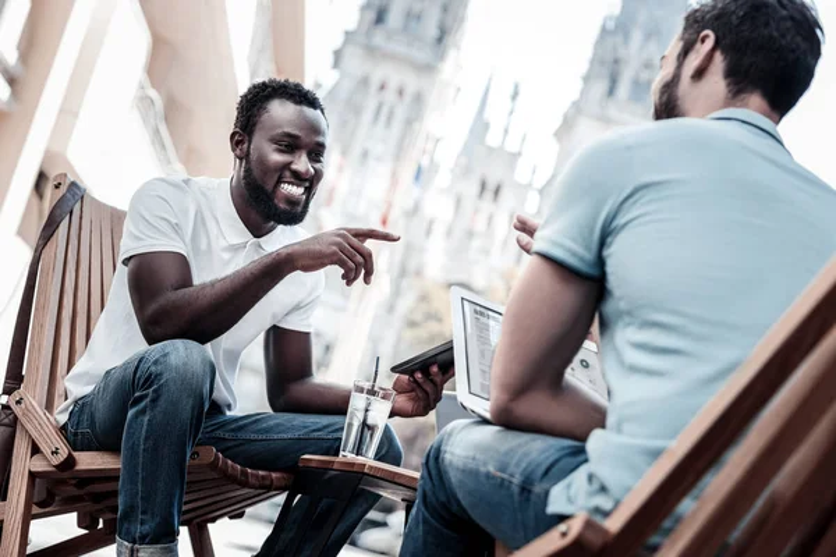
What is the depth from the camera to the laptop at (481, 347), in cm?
167.0
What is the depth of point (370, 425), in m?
1.962
